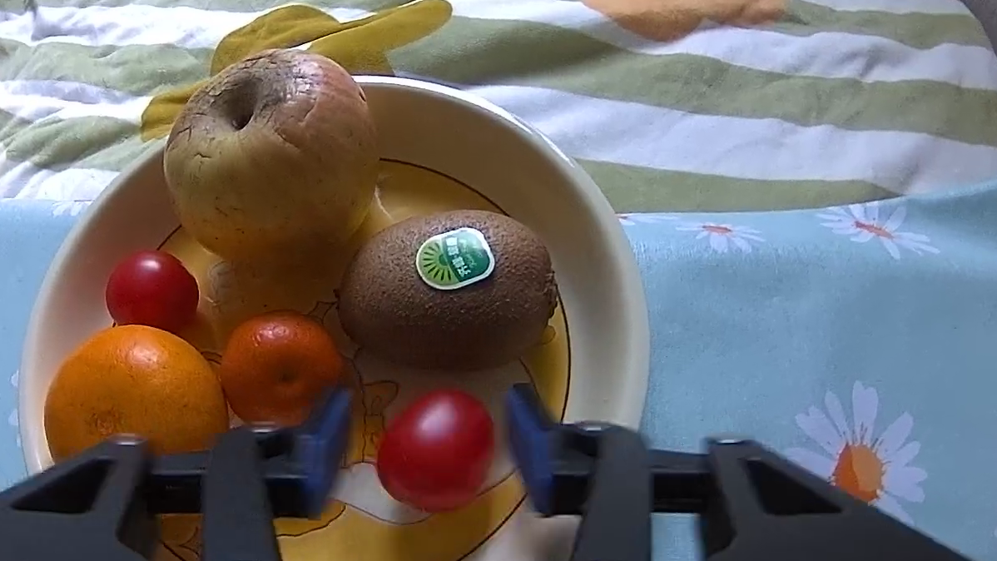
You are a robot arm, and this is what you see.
[request] Pick the item nearer the photo's right edge: the orange @ 139,380 or the red tomato @ 435,452?
[reply] the red tomato
[request] Asked to hand over the left-hand one of the two as seen in the picture, which would you give, the kiwi or the orange @ 139,380?
[reply] the orange
[request] Which is nearer to bumping into the bottom border of the picture: the red tomato @ 435,452 or the brownish apple?
[reply] the red tomato
[request] If both were moved onto an empty tray, which would take up more of its surface, the kiwi or the red tomato @ 435,452?
[reply] the kiwi
[request] The red tomato @ 435,452 is bigger than the brownish apple in real life: false or true?
[reply] false
[request] If the goal is to get the brownish apple nearer the photo's vertical midline, should I tap its right or left side?
[reply] left
